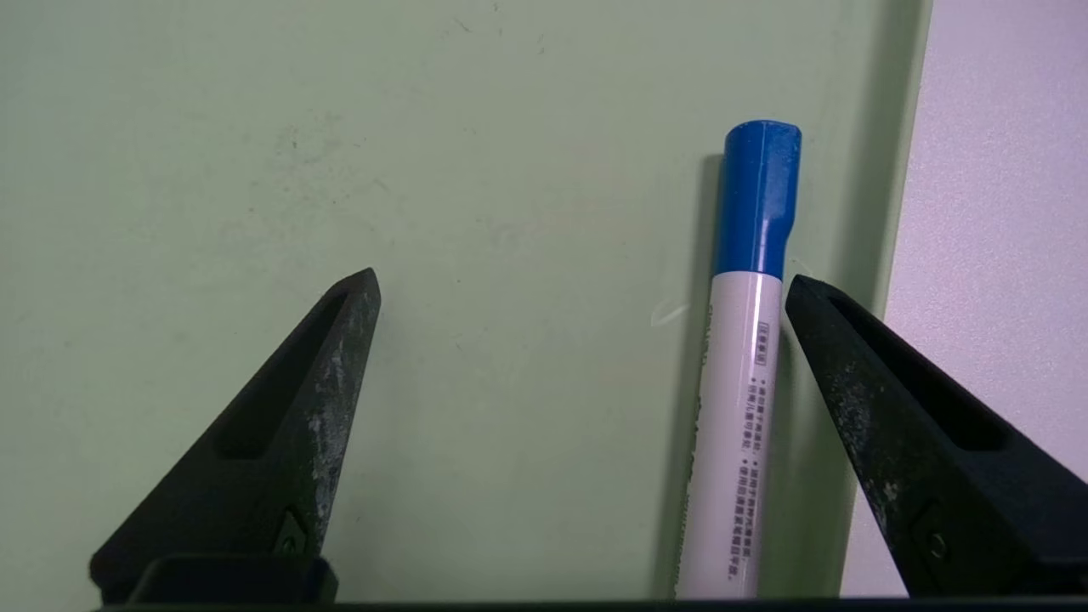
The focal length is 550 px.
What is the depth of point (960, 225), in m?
0.140
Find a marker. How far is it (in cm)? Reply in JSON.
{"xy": [727, 485], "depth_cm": 11.5}
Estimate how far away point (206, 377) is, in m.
0.132
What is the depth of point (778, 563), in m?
0.121
